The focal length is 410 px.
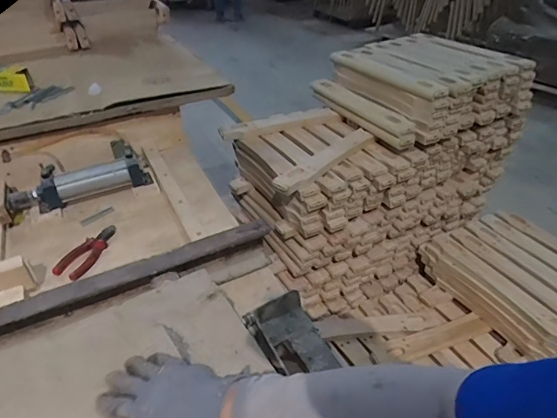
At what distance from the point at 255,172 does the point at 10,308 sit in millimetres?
861

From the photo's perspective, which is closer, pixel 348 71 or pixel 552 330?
pixel 552 330

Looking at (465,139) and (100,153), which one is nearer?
(100,153)

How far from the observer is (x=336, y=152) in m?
1.24

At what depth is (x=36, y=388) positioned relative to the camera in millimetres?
450

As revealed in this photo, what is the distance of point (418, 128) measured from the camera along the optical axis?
3.870ft

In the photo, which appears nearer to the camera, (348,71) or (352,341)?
(352,341)

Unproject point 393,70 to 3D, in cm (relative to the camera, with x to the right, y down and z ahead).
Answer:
(36.7, -44.0, 132.2)

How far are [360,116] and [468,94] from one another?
313mm

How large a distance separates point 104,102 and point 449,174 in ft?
3.52

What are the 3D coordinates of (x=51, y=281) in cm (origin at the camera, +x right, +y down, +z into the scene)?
(-42.7, 13.6, 75.3)

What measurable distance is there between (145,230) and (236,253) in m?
0.23

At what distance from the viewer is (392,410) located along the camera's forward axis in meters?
0.34

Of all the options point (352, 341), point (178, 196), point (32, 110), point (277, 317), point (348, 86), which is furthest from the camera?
point (348, 86)

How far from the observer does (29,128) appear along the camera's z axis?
3.241ft

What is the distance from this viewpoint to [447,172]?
4.437 ft

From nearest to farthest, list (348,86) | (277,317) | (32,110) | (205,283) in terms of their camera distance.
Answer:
(205,283) → (277,317) → (32,110) → (348,86)

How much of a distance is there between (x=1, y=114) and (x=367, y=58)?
3.663ft

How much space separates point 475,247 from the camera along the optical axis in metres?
1.32

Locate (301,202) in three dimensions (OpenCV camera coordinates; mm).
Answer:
(61, -17, 1099)

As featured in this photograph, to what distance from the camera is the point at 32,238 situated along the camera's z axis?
2.745 feet

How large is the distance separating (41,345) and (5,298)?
181mm

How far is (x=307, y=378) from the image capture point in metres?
0.37
